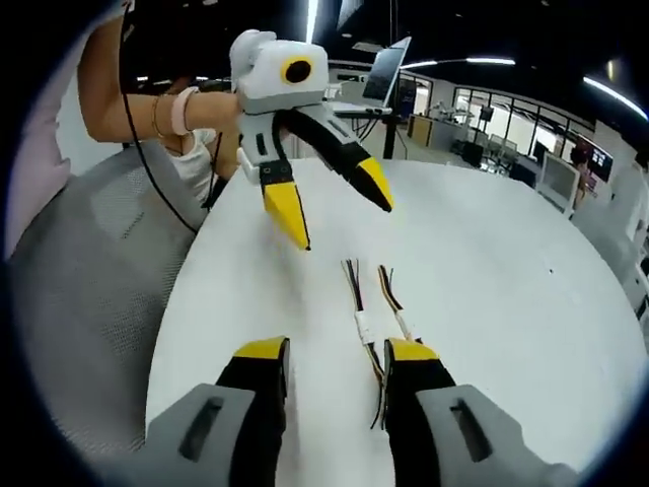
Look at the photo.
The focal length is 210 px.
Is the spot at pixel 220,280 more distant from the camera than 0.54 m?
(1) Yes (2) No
2
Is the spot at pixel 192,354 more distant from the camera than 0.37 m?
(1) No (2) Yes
1
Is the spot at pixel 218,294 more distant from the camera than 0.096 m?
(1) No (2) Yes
2
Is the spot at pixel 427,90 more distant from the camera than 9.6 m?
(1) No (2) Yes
1
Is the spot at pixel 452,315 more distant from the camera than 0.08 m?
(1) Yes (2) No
1
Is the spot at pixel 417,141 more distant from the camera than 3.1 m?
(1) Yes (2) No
1
